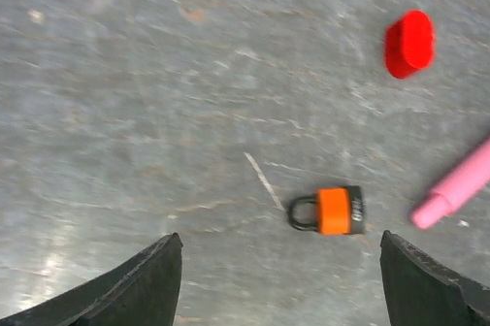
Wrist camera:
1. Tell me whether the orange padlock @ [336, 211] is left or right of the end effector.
Right.
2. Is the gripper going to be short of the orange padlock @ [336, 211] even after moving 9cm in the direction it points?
Yes.
